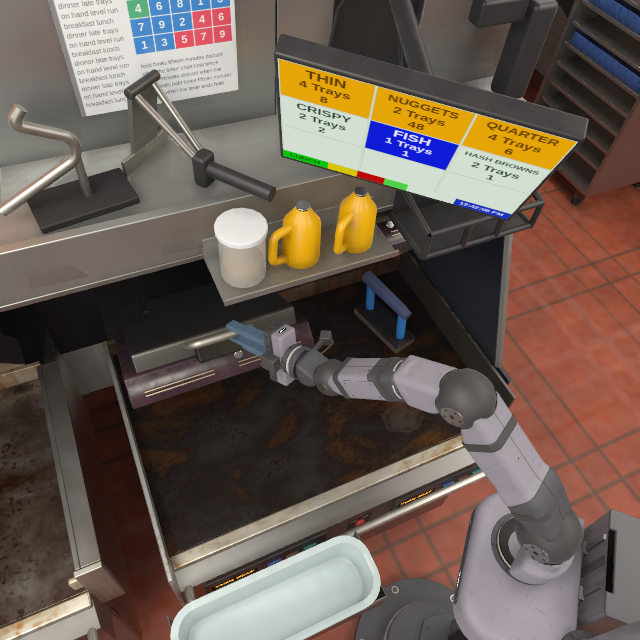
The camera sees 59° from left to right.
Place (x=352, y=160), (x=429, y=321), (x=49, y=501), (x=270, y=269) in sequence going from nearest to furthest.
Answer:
(x=352, y=160)
(x=270, y=269)
(x=49, y=501)
(x=429, y=321)

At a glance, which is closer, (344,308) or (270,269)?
(270,269)

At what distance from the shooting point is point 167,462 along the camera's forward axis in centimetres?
148.5

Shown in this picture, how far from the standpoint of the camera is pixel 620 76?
3022mm

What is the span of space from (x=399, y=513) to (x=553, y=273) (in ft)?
7.128

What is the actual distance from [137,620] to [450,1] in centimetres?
196.0

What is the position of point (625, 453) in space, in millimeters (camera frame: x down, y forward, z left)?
(594, 2533, -1360)

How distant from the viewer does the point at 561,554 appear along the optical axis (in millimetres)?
924

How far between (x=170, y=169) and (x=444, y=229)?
50.7 cm

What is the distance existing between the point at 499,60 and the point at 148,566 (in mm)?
1998

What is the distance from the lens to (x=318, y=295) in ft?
6.131

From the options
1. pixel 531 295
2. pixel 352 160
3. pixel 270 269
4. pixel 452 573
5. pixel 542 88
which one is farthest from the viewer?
pixel 542 88

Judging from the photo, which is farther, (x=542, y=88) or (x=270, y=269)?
(x=542, y=88)

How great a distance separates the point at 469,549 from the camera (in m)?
1.060

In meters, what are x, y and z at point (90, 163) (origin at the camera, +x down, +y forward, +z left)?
(-0.277, 1.006, 0.406)

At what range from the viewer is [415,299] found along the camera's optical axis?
1.888m

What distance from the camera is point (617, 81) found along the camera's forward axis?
3.035 m

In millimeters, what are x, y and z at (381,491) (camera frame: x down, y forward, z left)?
(457, 1516, -164)

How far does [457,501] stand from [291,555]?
1.096 metres

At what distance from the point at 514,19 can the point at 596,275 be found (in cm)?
244.5

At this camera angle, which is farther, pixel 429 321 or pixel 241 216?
pixel 429 321

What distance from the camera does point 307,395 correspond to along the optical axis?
5.370 feet

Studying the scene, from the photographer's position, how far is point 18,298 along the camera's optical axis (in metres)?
0.924
